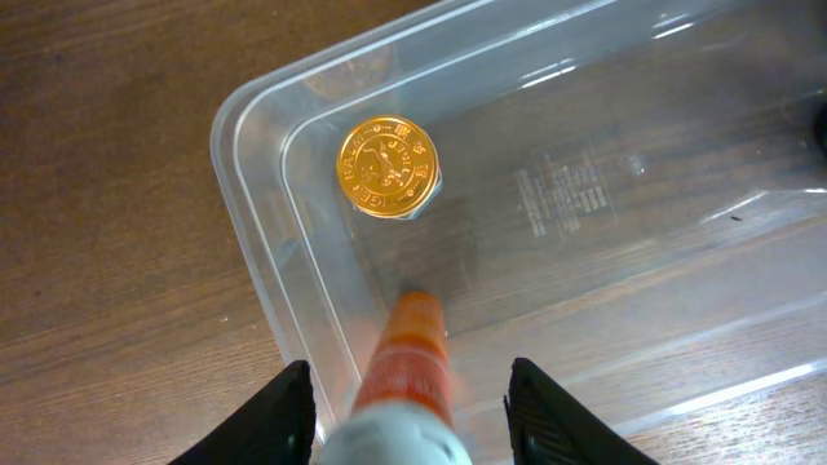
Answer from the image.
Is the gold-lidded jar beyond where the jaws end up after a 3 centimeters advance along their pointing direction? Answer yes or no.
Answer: Yes.
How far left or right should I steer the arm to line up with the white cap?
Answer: 0.3 centimeters to the left, roughly.
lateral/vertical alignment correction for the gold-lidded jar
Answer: Shift it 0.9 centimeters to the left and 2.1 centimeters up.
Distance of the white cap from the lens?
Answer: Close to 8.0 centimeters.
